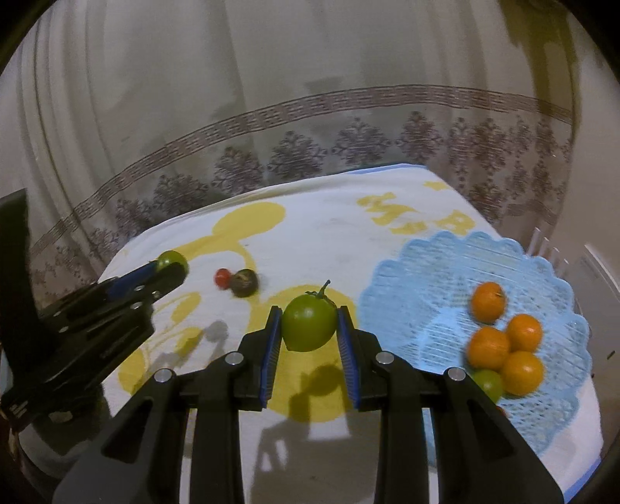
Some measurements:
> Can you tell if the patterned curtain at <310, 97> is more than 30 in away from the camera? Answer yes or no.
No.
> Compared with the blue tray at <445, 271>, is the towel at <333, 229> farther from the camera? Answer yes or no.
Yes.
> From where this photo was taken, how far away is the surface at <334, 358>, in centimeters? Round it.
The surface at <334, 358> sits 20 cm from the camera.
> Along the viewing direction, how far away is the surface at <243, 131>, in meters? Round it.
The range from the camera to the surface at <243, 131> is 0.48 m.
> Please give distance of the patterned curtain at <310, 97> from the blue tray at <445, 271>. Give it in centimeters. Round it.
The estimated distance from the blue tray at <445, 271> to the patterned curtain at <310, 97> is 45 cm.
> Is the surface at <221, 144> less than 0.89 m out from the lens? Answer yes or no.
Yes.
